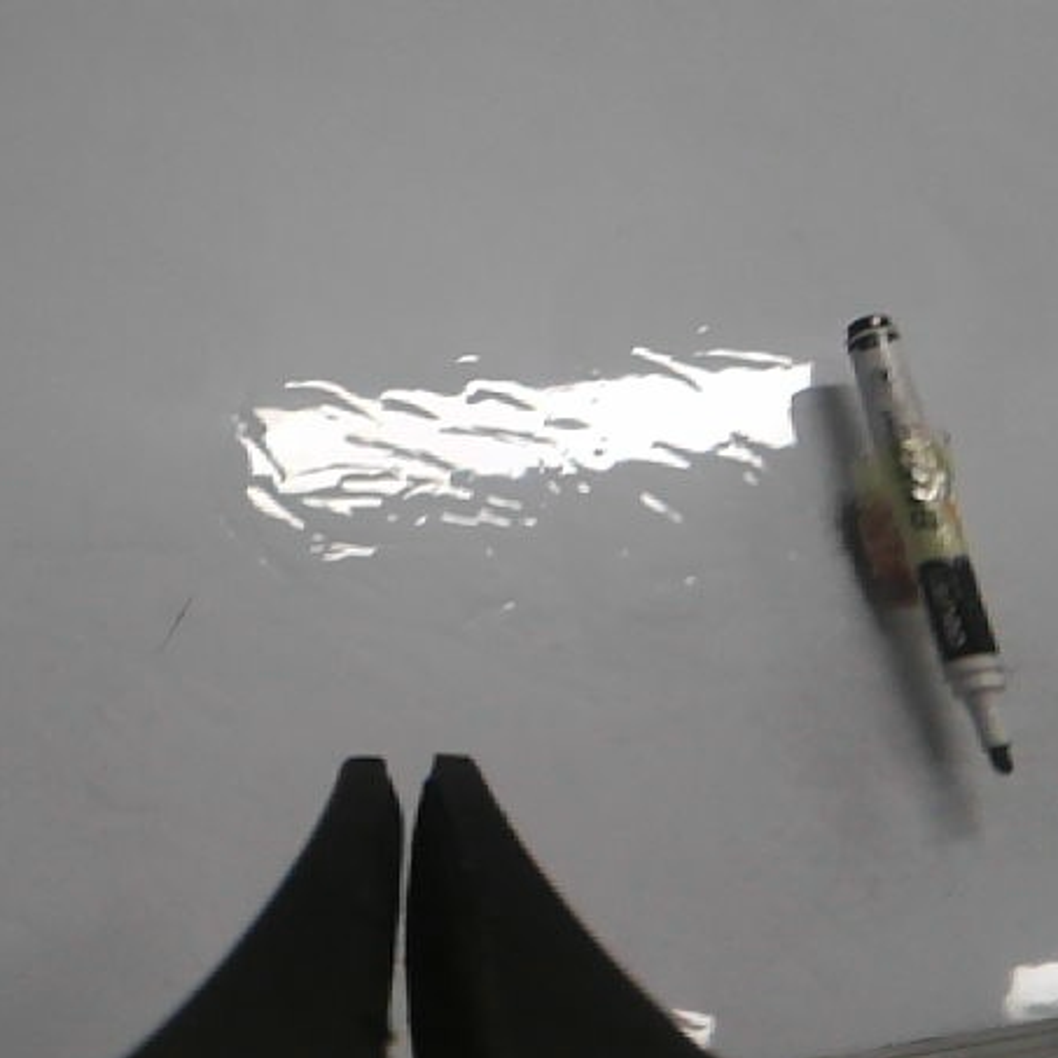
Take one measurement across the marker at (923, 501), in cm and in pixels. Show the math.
Physical size ≈ 12.6 cm
Edge pixels: (876, 316), (990, 759)
Apparent size = √((990 - 876)² + (759 - 316)²) = 457 px
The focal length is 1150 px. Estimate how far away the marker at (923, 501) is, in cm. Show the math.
Depth = focal length × physical size / apparent size = 1150 × 12.6 / 457 = 31.7 cm
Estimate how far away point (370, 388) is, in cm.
32.7
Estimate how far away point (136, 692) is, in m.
0.282
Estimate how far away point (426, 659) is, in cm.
29.5
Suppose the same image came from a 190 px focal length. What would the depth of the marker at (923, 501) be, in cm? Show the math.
Depth = focal length × physical size / apparent size = 190 × 12.6 / 457 = 5.2 cm
